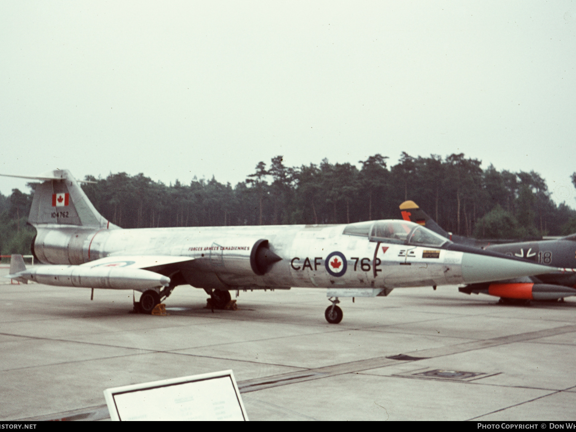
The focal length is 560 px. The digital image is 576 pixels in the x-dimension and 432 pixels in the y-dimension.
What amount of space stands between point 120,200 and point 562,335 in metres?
13.0

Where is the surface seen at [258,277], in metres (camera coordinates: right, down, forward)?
(-0.62, 1.31, 11.96)

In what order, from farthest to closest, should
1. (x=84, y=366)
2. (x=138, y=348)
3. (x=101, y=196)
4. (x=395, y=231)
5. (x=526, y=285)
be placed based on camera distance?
1. (x=101, y=196)
2. (x=526, y=285)
3. (x=395, y=231)
4. (x=138, y=348)
5. (x=84, y=366)

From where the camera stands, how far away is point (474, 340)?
30.2 feet

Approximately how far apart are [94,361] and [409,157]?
78.2 feet

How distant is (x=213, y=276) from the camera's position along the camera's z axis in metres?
12.7

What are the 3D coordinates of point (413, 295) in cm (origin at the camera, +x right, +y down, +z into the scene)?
(437, 277, 1958)

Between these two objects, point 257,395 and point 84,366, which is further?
point 84,366

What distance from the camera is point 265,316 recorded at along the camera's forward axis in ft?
41.5

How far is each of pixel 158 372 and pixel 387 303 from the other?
11.1 metres

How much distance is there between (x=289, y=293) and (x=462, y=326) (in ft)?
31.8

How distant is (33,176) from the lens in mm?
15109

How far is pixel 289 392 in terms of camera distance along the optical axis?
17.8 feet

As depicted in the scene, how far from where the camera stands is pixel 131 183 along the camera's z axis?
17305 mm

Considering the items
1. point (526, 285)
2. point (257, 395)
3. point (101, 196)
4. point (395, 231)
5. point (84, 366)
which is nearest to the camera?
point (257, 395)

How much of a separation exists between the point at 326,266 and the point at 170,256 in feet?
13.3

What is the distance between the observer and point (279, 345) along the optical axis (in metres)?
8.53

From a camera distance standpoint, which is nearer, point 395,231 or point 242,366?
point 242,366

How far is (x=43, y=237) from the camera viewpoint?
15.3 meters

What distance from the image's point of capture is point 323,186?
18832 mm

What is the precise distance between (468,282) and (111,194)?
12.4 m

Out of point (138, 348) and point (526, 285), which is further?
point (526, 285)

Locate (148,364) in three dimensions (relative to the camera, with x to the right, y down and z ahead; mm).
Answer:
(-1692, 1794, 6848)
